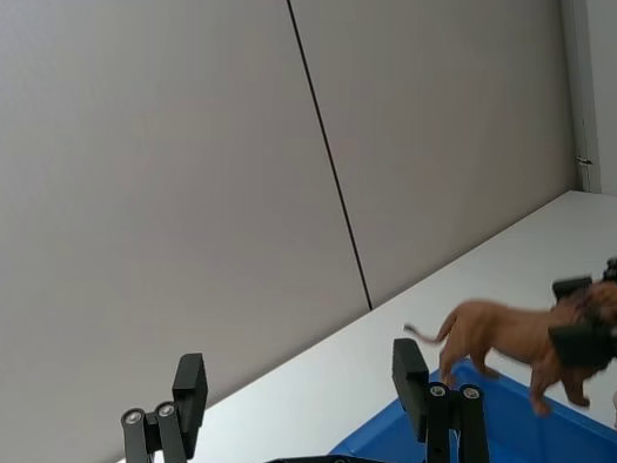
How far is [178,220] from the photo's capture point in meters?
0.48

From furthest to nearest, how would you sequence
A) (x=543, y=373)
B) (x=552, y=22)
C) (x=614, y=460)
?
(x=552, y=22)
(x=614, y=460)
(x=543, y=373)

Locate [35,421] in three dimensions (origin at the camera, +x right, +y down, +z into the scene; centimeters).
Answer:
(-27.1, 18.9, 45.3)

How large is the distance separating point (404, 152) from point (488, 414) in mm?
338

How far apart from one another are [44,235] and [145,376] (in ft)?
0.61

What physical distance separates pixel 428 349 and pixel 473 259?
0.20 meters

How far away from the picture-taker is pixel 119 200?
44.8cm

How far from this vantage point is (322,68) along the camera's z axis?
527mm

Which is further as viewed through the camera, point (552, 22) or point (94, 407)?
point (552, 22)

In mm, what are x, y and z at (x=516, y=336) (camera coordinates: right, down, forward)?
(105, 53, 242)

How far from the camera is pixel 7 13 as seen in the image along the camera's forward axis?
1.211 feet

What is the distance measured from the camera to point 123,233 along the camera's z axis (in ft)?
1.50

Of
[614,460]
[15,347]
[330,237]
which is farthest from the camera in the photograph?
[330,237]

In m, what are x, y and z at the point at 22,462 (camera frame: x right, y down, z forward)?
(-0.284, 0.230, 0.455)

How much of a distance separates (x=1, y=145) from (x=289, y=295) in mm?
344

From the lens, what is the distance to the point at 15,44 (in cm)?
37.7

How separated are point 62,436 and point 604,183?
0.82 m

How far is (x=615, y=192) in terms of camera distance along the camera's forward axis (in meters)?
0.74

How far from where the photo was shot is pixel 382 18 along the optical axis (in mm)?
550

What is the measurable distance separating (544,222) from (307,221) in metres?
0.40

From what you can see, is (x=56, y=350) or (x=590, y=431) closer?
(x=590, y=431)

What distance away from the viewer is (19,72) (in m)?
0.38

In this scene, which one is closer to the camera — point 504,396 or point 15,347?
point 504,396
